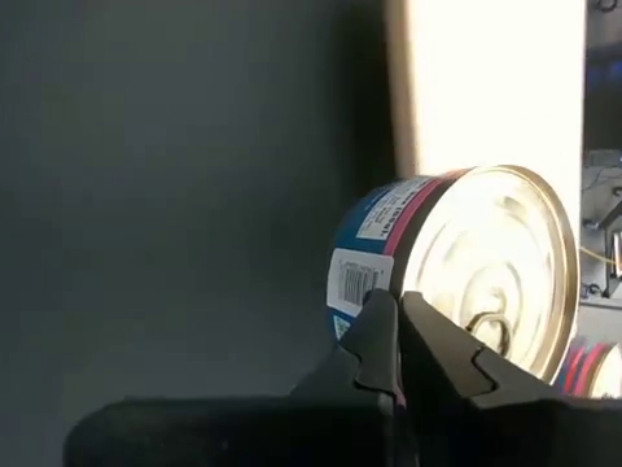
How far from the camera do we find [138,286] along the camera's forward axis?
0.17 meters

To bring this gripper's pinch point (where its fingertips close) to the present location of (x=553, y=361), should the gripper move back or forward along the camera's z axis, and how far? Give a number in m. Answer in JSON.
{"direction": "forward", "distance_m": 0.039}

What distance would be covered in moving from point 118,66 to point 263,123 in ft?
0.20

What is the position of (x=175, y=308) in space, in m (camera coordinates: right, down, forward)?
(-0.054, 0.030, 0.176)

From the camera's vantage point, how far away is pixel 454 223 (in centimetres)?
11.6

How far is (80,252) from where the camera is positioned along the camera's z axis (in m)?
0.15

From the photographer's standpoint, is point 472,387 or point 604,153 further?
point 604,153

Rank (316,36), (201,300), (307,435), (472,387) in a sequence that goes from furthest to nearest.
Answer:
(316,36) > (201,300) > (472,387) > (307,435)

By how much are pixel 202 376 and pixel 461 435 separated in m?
0.15

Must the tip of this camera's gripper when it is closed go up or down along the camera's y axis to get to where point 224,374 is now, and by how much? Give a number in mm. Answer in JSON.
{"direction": "down", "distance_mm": 44}

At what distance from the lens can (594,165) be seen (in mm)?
2089

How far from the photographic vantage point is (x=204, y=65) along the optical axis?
0.17 m

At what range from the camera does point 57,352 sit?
15.4 centimetres

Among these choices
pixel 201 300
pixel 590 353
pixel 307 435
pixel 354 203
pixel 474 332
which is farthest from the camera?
pixel 590 353

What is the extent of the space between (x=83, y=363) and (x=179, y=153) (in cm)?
8.5

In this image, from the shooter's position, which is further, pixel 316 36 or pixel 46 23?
pixel 316 36

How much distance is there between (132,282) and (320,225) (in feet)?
0.30

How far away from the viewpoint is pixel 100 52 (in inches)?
5.97

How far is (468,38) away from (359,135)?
0.240 ft

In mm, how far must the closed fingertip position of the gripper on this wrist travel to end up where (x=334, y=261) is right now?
29

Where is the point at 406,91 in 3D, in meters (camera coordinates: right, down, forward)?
(0.044, -0.065, 0.189)

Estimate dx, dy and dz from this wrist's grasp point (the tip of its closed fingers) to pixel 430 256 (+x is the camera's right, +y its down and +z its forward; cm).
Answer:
(1.0, -1.3, 0.4)

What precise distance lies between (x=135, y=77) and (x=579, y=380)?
0.30 meters

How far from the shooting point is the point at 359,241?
0.12 metres

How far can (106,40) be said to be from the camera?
15.3cm

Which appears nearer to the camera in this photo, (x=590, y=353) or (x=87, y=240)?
(x=87, y=240)

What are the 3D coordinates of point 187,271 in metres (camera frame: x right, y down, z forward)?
(-0.050, 0.016, 0.178)
